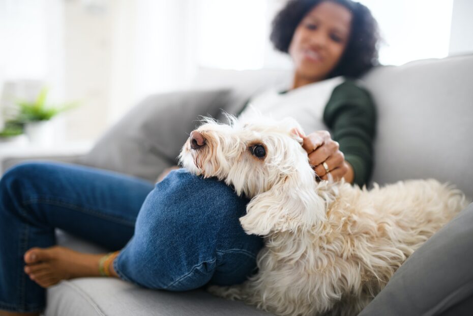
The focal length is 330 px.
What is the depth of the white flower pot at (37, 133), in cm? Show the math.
Endpoints: (25, 133), (54, 133)
Real size ≈ 22.5 cm
Apparent size = 54 − 25 = 29 px
Depth = focal length × real size / apparent size = 330 × 22.5 / 29 = 256.0 cm
